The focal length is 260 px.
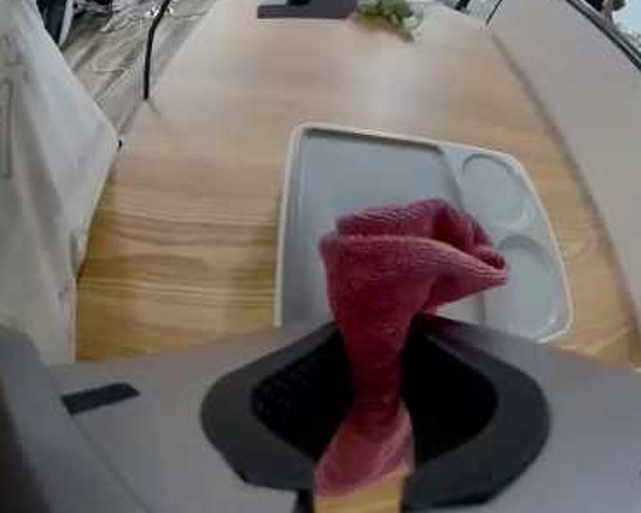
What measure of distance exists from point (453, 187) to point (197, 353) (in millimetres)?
222

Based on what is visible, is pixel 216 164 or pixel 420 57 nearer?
pixel 216 164

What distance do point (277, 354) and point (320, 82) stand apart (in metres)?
0.389

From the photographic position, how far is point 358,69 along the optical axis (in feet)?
1.187

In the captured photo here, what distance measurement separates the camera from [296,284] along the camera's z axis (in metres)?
0.172

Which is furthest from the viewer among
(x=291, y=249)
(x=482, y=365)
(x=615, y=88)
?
(x=615, y=88)

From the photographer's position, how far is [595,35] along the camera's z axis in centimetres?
22.9

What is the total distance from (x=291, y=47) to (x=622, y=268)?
756 millimetres

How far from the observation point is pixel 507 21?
46.0 centimetres

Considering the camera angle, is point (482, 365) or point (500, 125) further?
point (500, 125)

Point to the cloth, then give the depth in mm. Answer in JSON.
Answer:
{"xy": [405, 270], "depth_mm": 83}

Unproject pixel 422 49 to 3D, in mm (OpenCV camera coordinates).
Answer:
(203, -441, 414)

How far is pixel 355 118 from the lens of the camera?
1.071 ft

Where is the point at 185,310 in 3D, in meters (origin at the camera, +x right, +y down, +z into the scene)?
(-0.119, 0.050, 0.234)

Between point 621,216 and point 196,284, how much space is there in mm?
686

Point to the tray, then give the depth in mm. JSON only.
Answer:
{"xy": [346, 178], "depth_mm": 201}

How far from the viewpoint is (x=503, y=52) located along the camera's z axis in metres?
0.482

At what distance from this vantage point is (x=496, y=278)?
0.087 m

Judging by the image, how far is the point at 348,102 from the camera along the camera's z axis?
33.5 cm
